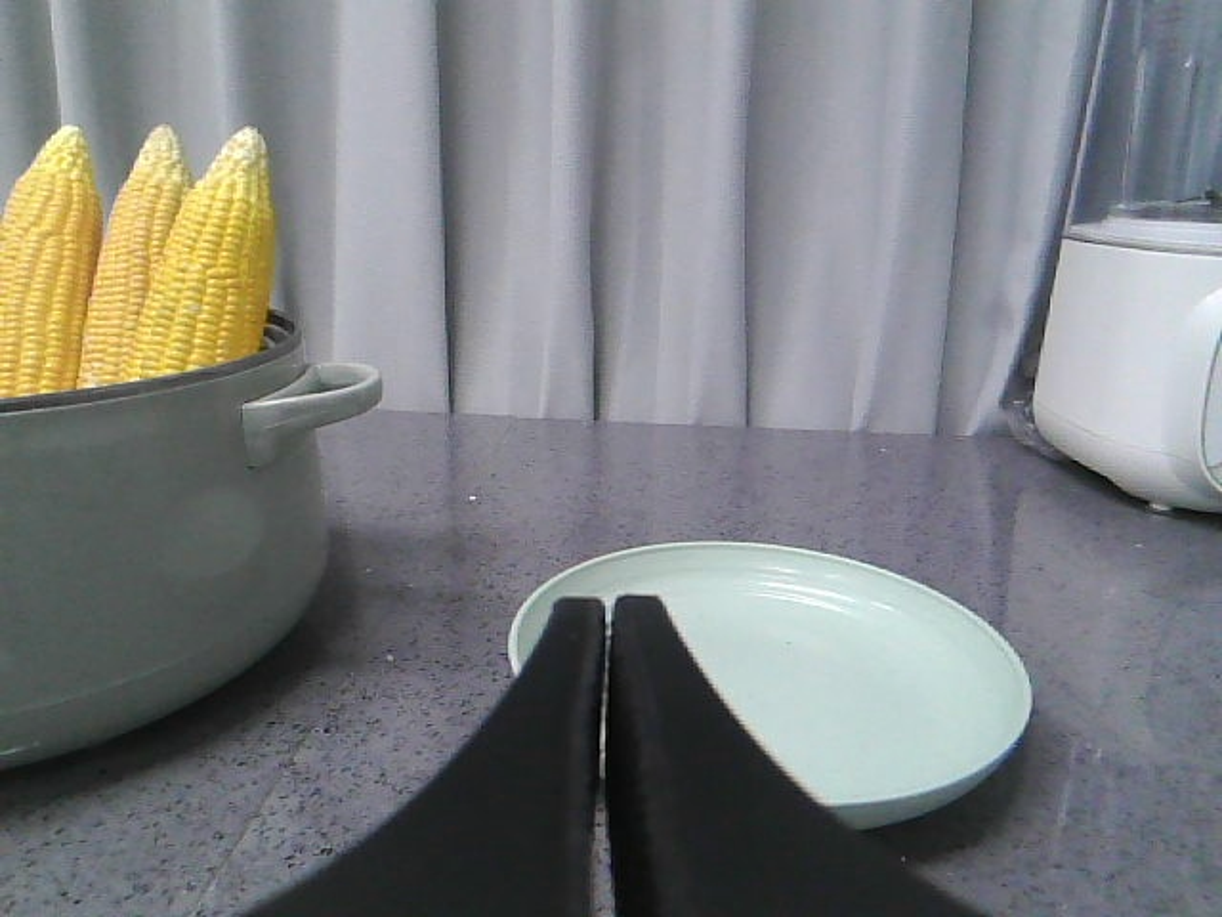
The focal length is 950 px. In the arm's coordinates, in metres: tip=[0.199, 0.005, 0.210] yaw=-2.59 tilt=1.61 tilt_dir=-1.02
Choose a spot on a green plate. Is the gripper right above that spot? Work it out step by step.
Green plate: pixel (860, 681)
Where the gripper would land: below the image
Offset right in the image ≈ 0.106 m
Offset up in the image ≈ 0.229 m
Image right, in the arm's axes = (cos(yaw), sin(yaw)) = (cos(-2.59), sin(-2.59)) = (-0.852, -0.524)
Image up, in the arm's axes = (-sin(yaw), cos(yaw)) = (0.524, -0.852)
Move = offset right × image right + offset up × image up = 0.106 × (-0.852, -0.524) + 0.229 × (0.524, -0.852) = (0.030, -0.251) m
Goal = tip + move = (0.199, 0.005) + (0.030, -0.251) = (0.229, -0.246) m
Length of the move = √(0.030² + (-0.251)²) = 0.253 m
Lined up (within 0.02 m)? 0.253 ≥ 0.02, so no
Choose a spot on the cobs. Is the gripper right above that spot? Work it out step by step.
Cobs: pixel (142, 260)
Where the gripper would land: below the image
Offset right in the image ≈ -0.209 m
Offset up in the image ≈ 0.332 m
Image right, in the arm's axes = (cos(yaw), sin(yaw)) = (cos(-2.59), sin(-2.59)) = (-0.852, -0.524)
Image up, in the arm's axes = (-sin(yaw), cos(yaw)) = (0.524, -0.852)
Move = offset right × image right + offset up × image up = -0.209 × (-0.852, -0.524) + 0.332 × (0.524, -0.852) = (0.352, -0.173) m
Goal = tip + move = (0.199, 0.005) + (0.352, -0.173) = (0.551, -0.168) m
Length of the move = √(0.352² + (-0.173)²) = 0.392 m
Lined up (within 0.02 m)? 0.392 ≥ 0.02, so no
